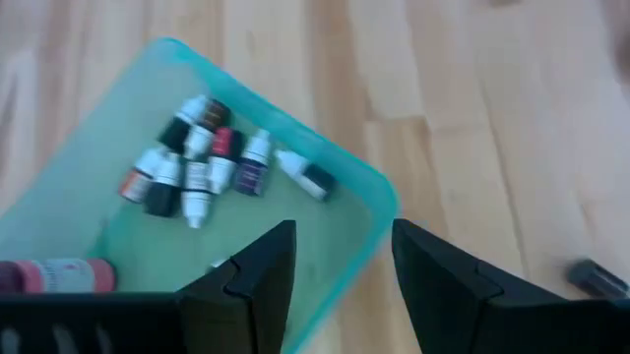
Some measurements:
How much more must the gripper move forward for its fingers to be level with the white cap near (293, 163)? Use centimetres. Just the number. 11.7
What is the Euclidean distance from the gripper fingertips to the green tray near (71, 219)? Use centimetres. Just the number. 23.6
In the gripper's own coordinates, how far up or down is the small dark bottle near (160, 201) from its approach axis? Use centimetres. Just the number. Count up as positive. -3.6
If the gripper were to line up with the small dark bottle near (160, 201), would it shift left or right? left
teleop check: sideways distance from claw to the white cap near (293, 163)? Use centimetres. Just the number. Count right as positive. -2.7
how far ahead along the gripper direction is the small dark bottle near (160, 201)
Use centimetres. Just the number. 11.1
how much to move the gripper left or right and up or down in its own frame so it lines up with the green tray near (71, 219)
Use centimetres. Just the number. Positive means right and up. -19.7, -5.5
